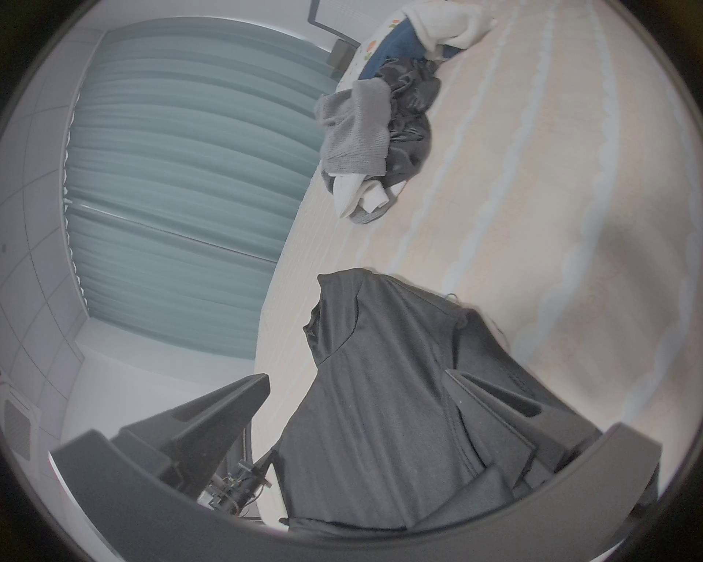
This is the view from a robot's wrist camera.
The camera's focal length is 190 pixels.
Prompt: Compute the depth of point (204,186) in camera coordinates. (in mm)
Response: It's 1174mm away.

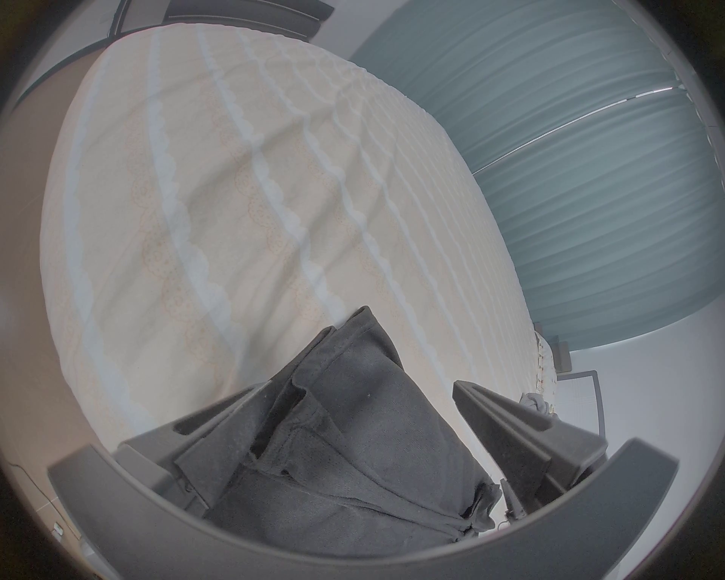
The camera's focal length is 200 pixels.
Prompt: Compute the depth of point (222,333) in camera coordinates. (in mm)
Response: It's 99mm away.

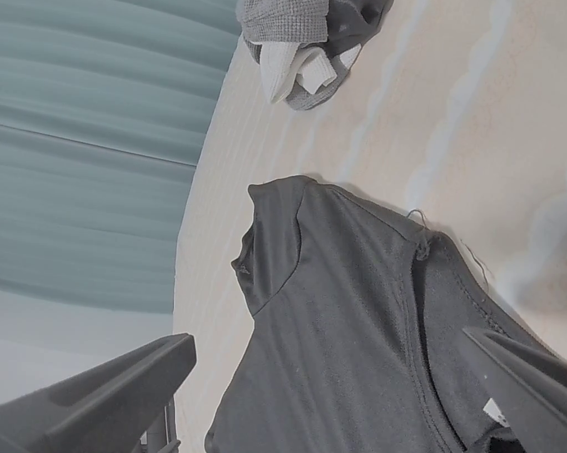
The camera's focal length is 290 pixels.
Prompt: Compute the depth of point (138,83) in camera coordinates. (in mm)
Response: It's 1366mm away.

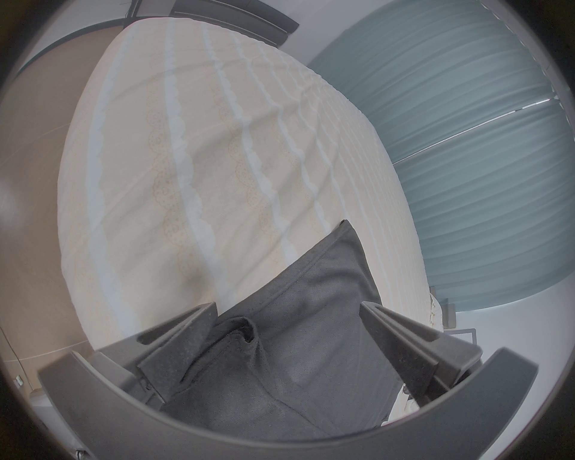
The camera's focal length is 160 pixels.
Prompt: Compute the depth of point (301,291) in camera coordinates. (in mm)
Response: It's 153mm away.

